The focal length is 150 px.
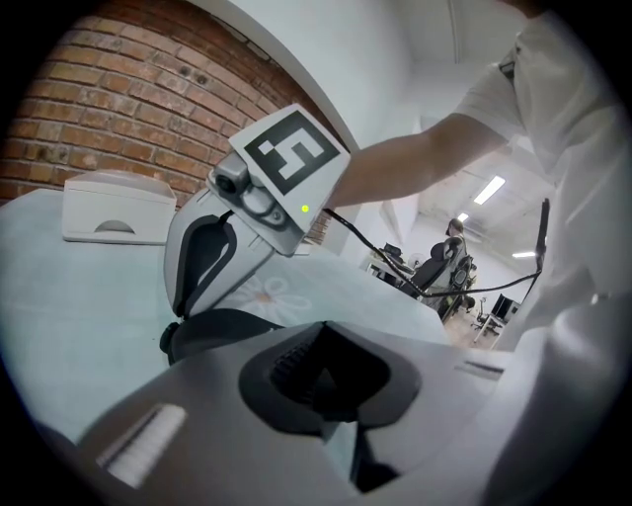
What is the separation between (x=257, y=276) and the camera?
0.266 meters

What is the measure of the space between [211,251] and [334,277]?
0.361 meters

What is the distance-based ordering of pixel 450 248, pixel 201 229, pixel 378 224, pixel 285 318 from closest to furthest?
pixel 201 229
pixel 285 318
pixel 450 248
pixel 378 224

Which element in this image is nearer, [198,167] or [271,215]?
[271,215]

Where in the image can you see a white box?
(117, 207)

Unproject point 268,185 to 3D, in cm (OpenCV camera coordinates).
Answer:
(-4.0, -5.4, 11.2)

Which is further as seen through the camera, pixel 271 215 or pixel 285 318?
pixel 285 318

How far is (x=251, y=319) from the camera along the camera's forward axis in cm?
10.1

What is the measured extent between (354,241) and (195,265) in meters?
1.109

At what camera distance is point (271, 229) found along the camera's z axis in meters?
0.132

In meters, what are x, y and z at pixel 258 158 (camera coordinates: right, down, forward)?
(-0.050, -0.078, 0.108)

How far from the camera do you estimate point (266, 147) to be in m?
0.107

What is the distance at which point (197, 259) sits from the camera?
132 mm

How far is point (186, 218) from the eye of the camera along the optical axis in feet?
0.385

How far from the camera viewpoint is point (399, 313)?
1.228ft

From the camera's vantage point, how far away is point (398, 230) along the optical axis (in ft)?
9.675

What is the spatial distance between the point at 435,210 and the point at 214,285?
220.18 inches

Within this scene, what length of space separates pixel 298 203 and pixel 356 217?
3.279 ft
